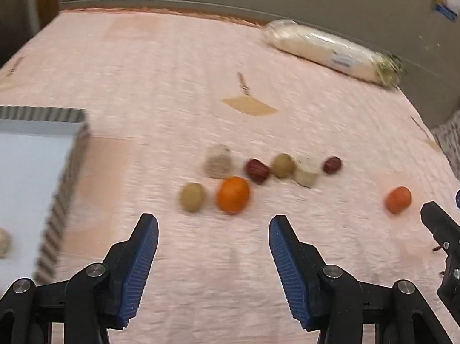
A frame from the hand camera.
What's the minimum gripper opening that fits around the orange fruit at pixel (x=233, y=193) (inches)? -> 1 inch
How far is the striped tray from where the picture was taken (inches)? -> 10 inches
